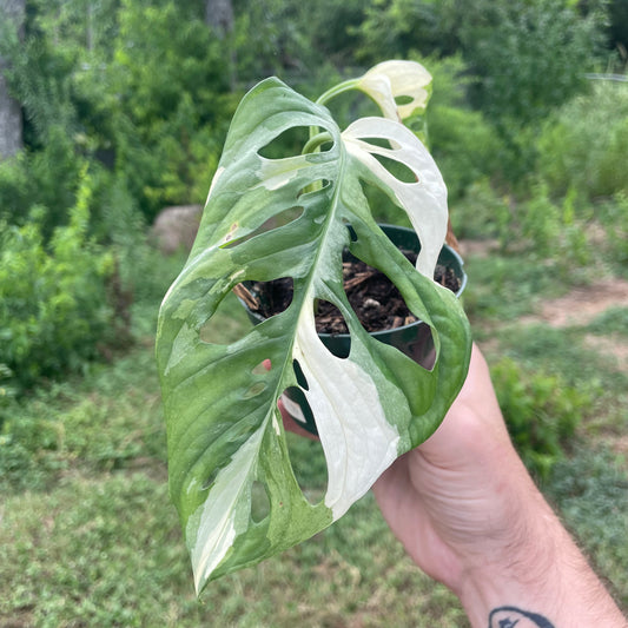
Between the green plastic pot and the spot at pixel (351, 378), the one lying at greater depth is the green plastic pot.
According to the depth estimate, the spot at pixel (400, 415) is 36.0 centimetres from the camera.
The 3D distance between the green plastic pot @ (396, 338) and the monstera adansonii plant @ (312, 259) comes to 6.5 centimetres.
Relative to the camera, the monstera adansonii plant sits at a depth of 37.9 centimetres.
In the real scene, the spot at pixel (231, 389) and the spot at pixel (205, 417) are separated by 1.6 centimetres, point to point.
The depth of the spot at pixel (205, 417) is 36.0 centimetres.
